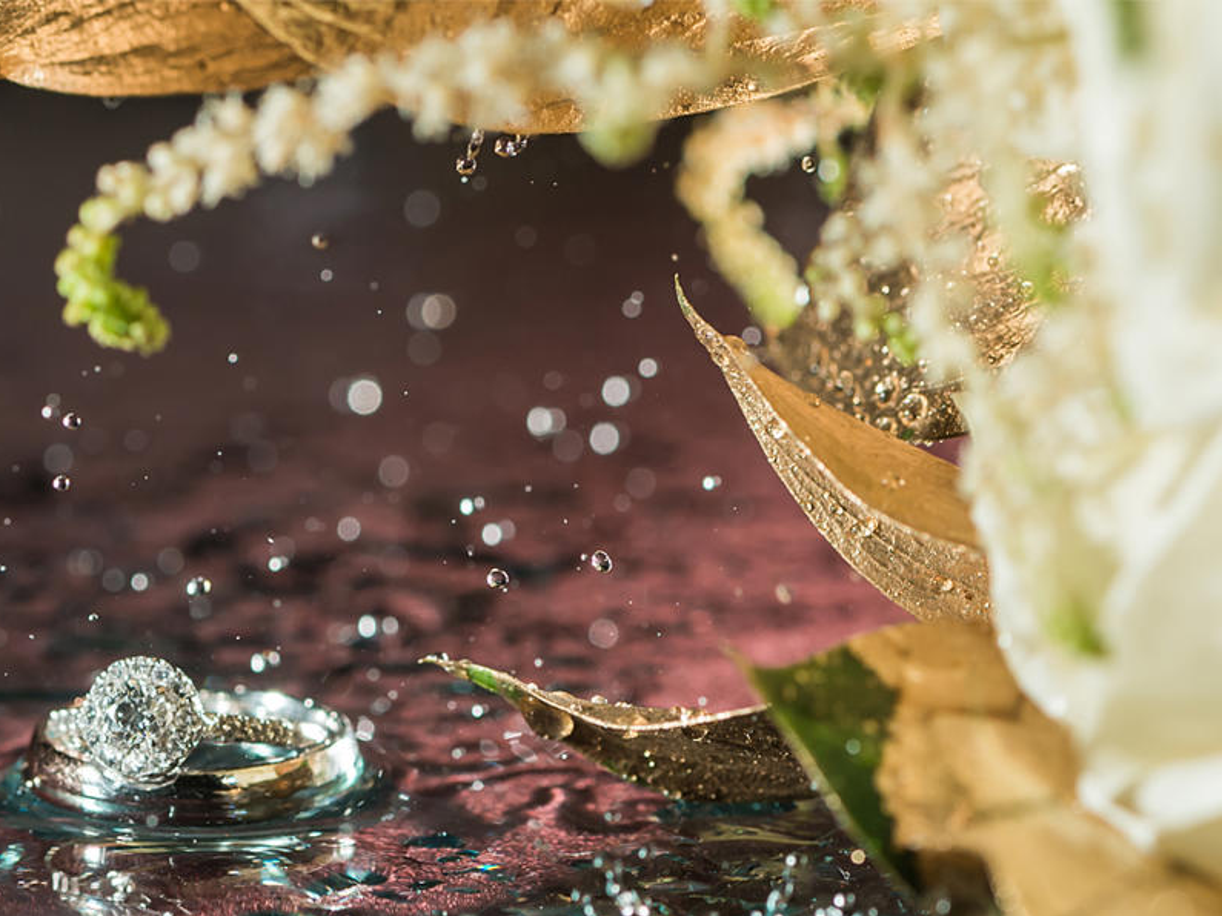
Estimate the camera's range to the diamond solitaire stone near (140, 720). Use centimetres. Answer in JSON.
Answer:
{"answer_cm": 16}
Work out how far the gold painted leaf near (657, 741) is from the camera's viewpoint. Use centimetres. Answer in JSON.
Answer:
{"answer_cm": 14}
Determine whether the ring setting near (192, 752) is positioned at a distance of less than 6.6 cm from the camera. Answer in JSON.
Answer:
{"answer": false}
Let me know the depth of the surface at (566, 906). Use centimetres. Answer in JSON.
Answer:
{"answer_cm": 14}
